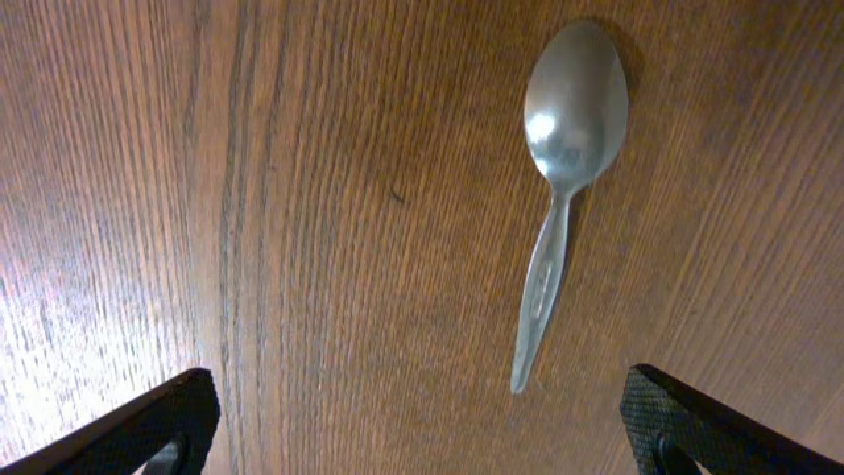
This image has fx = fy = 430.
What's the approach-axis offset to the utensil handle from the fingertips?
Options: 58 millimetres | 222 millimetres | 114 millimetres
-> 58 millimetres
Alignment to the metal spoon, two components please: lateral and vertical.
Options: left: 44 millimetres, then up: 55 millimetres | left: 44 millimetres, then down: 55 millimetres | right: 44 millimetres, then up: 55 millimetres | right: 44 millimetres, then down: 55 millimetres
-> right: 44 millimetres, then up: 55 millimetres
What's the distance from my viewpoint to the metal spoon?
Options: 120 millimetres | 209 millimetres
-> 120 millimetres
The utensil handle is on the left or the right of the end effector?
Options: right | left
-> right
